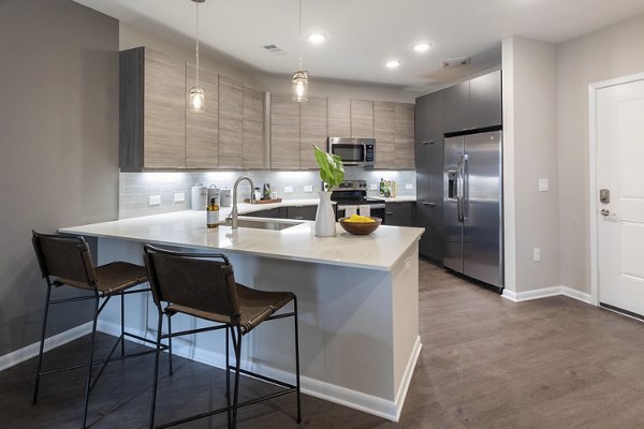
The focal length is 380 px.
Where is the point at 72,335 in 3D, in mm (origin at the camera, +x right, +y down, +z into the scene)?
(-1951, 944, 2961)

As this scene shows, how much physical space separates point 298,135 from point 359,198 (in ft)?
4.29

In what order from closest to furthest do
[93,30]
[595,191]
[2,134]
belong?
[2,134] → [93,30] → [595,191]

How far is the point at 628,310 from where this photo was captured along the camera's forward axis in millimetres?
3389

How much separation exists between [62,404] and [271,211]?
2723mm

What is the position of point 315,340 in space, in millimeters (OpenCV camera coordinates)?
(-40, 726, 2180)

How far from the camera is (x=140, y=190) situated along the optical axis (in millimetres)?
3510

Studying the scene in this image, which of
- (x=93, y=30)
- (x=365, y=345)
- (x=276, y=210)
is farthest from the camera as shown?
(x=276, y=210)

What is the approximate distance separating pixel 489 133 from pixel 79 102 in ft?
12.5

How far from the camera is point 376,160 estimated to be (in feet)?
18.1

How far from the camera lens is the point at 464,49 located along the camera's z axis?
161 inches

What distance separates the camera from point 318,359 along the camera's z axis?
85.8 inches

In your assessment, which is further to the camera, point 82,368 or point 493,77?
point 493,77

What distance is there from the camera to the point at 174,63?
3.35 metres

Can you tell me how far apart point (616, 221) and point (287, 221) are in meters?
3.00

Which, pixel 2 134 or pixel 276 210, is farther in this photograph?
pixel 276 210

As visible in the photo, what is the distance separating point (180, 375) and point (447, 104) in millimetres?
4170

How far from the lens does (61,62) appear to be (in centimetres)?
282

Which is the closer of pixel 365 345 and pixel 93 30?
pixel 365 345

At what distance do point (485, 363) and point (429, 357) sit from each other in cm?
36

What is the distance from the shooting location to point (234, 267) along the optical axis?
2.45 metres

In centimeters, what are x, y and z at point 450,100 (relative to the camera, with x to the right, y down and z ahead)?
(159, -141, 468)

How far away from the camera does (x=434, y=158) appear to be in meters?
5.08
